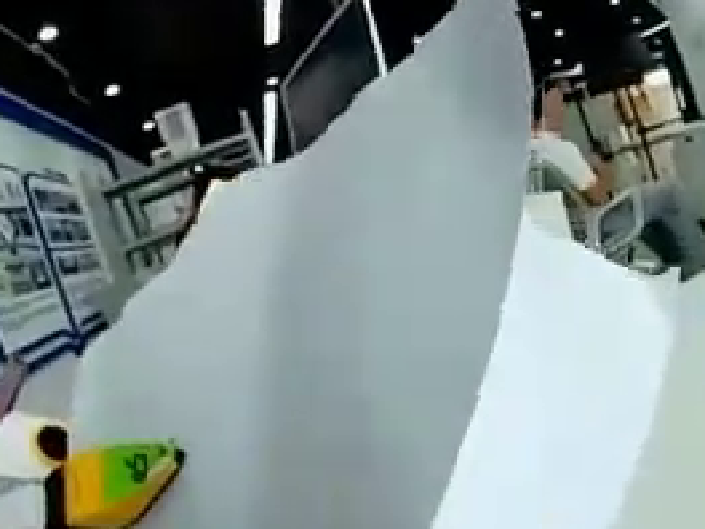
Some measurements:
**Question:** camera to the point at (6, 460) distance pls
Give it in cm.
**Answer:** about 22.7 centimeters

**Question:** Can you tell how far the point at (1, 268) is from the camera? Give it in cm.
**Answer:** about 242.0 centimeters

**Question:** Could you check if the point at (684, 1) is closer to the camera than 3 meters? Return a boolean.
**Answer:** false

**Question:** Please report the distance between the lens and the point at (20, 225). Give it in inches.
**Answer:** about 109.9 inches

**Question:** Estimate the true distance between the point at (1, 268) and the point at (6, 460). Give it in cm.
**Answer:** about 270.1 centimeters

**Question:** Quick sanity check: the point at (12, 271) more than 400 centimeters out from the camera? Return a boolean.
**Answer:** false

